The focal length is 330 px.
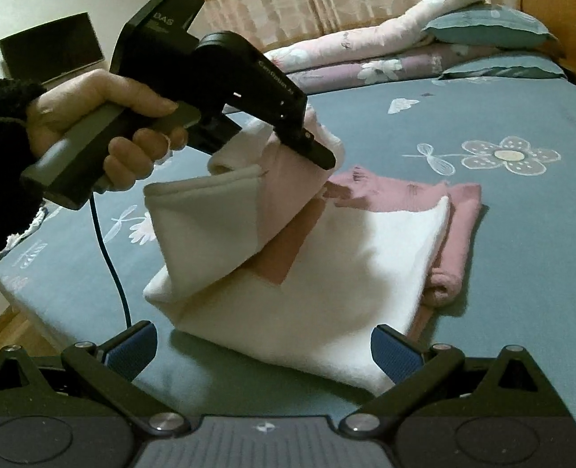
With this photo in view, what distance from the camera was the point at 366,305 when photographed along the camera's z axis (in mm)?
242

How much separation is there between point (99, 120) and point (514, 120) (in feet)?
2.118

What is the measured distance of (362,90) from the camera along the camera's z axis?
979mm

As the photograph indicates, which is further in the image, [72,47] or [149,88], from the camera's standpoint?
[72,47]

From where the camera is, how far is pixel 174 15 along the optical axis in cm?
18.6

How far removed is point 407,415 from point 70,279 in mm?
582

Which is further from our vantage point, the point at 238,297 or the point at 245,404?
the point at 238,297

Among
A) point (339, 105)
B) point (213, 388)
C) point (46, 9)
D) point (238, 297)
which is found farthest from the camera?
point (46, 9)

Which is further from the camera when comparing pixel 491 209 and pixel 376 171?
pixel 376 171

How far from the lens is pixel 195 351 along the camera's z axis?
26.9 centimetres

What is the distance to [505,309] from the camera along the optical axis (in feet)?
0.674

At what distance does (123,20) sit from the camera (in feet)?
6.611

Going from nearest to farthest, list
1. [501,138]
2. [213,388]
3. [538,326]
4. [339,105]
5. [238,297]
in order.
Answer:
1. [538,326]
2. [213,388]
3. [238,297]
4. [501,138]
5. [339,105]

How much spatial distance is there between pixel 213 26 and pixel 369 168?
115.35 inches

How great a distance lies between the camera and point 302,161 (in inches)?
10.29

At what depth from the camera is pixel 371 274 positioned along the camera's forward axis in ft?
0.878

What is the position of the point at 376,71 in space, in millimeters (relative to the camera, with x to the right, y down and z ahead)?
(309, -558, 1007)

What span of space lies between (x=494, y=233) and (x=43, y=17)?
2.598 meters

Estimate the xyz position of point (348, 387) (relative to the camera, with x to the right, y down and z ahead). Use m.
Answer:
(0.042, 0.102, 0.202)

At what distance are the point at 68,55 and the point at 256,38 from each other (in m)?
1.595

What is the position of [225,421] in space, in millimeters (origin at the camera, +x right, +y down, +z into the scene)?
(-11, 35, 54)

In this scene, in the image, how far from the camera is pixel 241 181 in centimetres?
20.5

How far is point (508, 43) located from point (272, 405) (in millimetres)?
1144
